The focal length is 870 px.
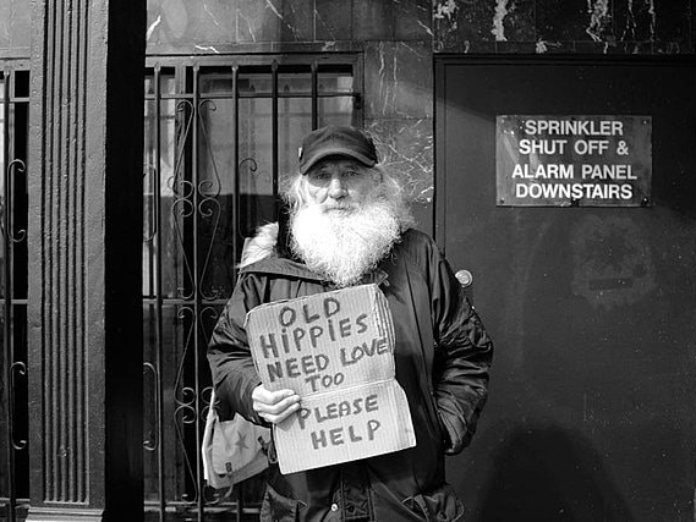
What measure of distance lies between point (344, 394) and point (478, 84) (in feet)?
7.49

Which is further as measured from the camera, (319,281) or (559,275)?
(559,275)

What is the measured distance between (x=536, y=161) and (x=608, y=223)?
0.46 meters

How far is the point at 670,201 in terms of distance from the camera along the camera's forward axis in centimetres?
421

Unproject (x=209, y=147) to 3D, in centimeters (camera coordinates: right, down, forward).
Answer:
(-68, -56, 431)

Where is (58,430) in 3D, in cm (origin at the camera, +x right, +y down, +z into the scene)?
(-90, 53, 269)

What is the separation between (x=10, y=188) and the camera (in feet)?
14.0

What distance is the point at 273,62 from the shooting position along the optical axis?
4.19m

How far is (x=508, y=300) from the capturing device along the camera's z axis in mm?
4214

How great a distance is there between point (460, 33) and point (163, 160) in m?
1.58

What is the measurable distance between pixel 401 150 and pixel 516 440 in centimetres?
151

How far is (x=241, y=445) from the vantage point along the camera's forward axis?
307cm

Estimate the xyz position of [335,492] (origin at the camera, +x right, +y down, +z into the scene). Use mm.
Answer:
(-35, 660, 2480)

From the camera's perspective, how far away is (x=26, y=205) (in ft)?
14.4

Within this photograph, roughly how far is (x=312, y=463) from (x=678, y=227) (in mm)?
2593

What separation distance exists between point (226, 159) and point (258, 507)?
173 centimetres

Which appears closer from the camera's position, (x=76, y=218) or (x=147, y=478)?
(x=76, y=218)

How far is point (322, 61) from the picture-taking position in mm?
4219

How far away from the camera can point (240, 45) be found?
13.9ft

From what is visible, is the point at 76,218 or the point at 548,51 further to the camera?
the point at 548,51

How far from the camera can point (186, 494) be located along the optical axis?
4.30 meters
